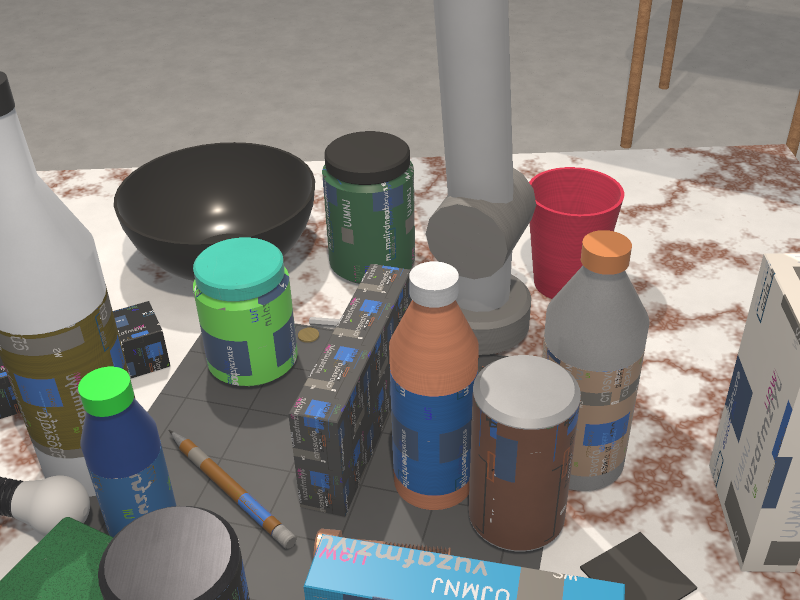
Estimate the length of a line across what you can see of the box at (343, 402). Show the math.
Real size: about 19.5 cm
Edges: (300, 504), (401, 268)
Apparent size = sqrt((401 - 300)^2 + (504 - 268)^2) = 257 px
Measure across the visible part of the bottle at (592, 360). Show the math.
Real size: about 6.4 cm
Edges: (542, 355), (641, 365)
Apparent size = sqrt((641 - 542)^2 + (365 - 355)^2) = 100 px
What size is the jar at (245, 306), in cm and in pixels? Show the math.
Real size: about 11.7 cm
Edges: (232, 239), (260, 384)
Apparent size = sqrt((260 - 232)^2 + (384 - 239)^2) = 148 px
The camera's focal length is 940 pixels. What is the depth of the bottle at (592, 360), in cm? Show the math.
Distance = focal length * real size / apparent size = 940 * 6.4 / 100 = 60.2 cm
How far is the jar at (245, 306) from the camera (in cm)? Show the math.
Distance = focal length * real size / apparent size = 940 * 11.7 / 148 = 74.3 cm
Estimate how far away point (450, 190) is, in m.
0.73
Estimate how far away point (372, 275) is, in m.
0.72
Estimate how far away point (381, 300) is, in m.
0.70
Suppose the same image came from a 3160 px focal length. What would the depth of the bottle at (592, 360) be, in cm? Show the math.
Distance = focal length * real size / apparent size = 3160 * 6.4 / 100 = 202.2 cm
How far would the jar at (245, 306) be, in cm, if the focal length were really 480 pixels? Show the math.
Distance = focal length * real size / apparent size = 480 * 11.7 / 148 = 37.9 cm
